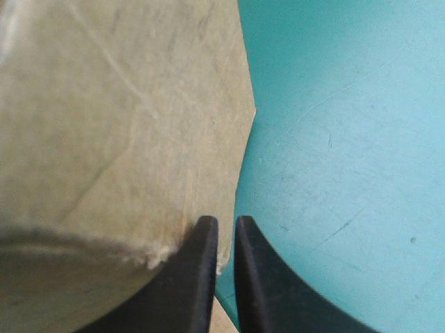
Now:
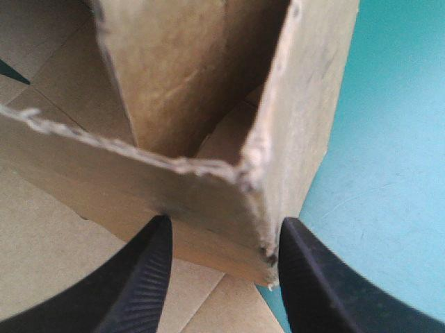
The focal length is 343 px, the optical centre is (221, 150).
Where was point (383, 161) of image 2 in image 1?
[344, 60]
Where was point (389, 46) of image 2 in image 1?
out of view
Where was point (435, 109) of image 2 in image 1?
out of view
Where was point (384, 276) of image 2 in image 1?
[357, 178]
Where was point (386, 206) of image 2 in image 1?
[353, 107]
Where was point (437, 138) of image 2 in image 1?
[399, 23]
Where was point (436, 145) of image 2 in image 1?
[398, 31]
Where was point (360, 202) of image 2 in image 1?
[325, 108]
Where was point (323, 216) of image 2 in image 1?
[289, 130]
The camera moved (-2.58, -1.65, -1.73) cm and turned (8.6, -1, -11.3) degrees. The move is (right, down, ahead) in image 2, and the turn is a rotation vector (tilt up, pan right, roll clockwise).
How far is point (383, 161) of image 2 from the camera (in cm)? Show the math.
Match in image 1: (344, 60)
Lens distortion: small
With the camera's turn undone = (344, 60) rotated by (-8.6, 1, 11.3) degrees = (358, 138)
Disparity in x = 358 - 383 = -25 px
Pixels from centre = 358 - 221 = 137 px
Depth = (focal length · move right - pixels from centre · move ahead) / disparity = (343 · (-2.58) - 137 · (-1.73)) / (-25) = (-884.94 - (-237.01)) / (-25) = -647.93 / (-25) = 25.9 cm
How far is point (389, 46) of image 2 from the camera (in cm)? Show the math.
Match in image 1: out of view, so can't triangulate
Estimated depth ≈ 32.0 cm
